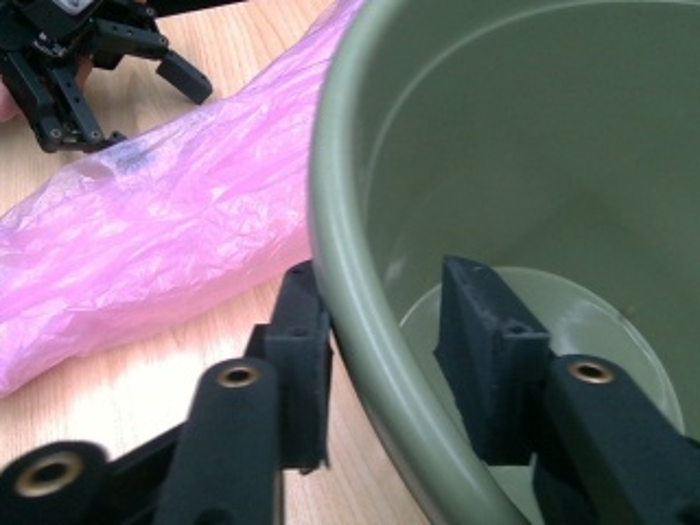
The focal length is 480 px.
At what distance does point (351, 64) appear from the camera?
0.362ft

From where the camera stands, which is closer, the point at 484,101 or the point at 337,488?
the point at 484,101

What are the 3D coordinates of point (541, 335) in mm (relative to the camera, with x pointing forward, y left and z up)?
(72, -29, -11)

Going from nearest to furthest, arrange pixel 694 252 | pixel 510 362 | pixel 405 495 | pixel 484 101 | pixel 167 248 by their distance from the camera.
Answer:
pixel 510 362 < pixel 484 101 < pixel 694 252 < pixel 405 495 < pixel 167 248

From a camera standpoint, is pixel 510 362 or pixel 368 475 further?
pixel 368 475

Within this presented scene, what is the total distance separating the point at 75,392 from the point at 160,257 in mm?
90

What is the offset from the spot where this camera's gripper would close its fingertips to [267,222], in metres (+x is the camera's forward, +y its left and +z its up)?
(0.161, 0.056, 0.030)

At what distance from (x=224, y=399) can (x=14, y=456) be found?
25.4 cm

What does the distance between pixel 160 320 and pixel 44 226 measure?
92mm

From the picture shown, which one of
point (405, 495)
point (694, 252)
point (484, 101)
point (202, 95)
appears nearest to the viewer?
point (484, 101)

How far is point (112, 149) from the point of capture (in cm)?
29.5

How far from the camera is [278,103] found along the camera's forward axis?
0.322 m

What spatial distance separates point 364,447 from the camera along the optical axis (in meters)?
0.249

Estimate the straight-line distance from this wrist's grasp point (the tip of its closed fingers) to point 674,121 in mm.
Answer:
154

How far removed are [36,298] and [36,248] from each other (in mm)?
38

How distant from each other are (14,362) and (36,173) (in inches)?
6.42

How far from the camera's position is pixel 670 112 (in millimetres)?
185

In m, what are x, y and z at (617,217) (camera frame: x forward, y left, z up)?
(0.214, -0.121, 0.020)

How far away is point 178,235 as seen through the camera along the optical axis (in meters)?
0.266

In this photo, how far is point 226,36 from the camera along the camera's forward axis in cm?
41.3

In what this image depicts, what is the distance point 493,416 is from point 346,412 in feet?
0.626

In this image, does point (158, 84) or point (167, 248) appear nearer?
point (167, 248)

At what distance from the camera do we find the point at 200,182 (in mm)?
295

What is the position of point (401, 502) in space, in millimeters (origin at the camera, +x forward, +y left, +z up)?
(236, -26, -119)

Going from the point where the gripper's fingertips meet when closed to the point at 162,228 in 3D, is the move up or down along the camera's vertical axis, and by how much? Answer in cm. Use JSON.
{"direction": "up", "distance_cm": 2.6}

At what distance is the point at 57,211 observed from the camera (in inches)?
11.13

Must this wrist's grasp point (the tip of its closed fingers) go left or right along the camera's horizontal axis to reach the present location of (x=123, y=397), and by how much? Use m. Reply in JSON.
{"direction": "left", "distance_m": 0.133}
